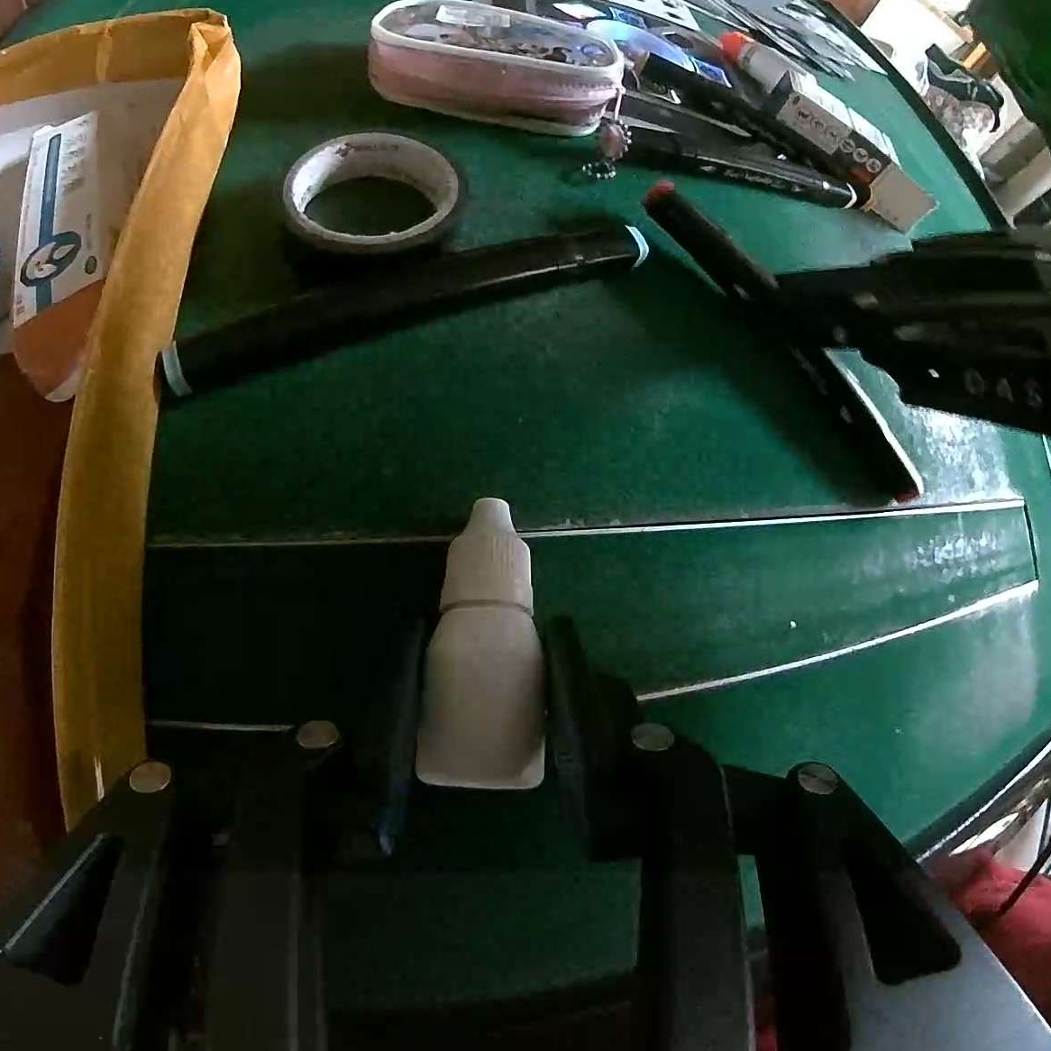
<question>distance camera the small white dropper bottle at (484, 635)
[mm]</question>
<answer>107</answer>
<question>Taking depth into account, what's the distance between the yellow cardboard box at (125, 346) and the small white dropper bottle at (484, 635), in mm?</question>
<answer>100</answer>
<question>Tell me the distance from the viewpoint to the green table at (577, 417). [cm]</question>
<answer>15.1</answer>
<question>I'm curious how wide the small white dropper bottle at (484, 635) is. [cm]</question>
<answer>2.2</answer>
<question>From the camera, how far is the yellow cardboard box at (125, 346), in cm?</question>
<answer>10.2</answer>
